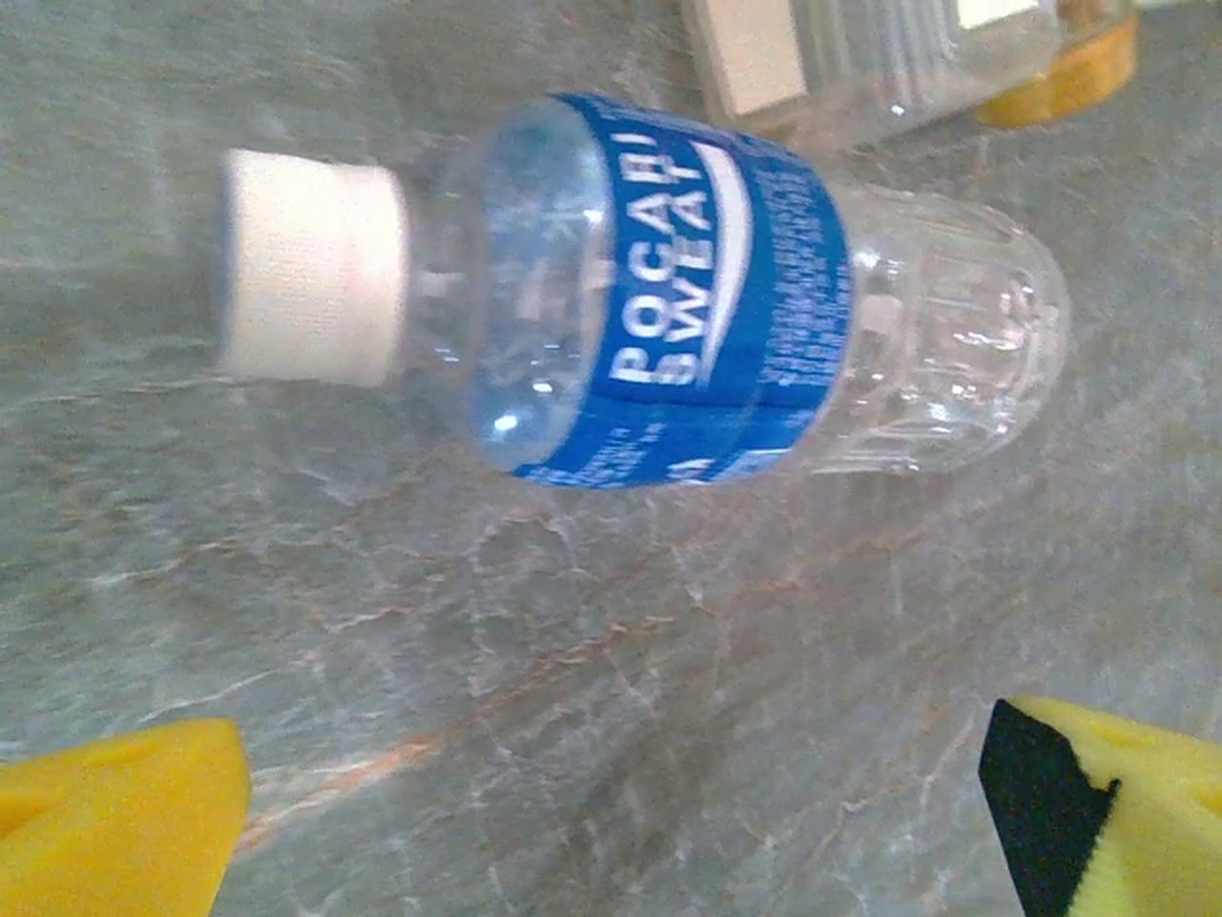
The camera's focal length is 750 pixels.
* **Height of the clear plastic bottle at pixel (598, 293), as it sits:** 64 mm
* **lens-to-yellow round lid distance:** 194 mm
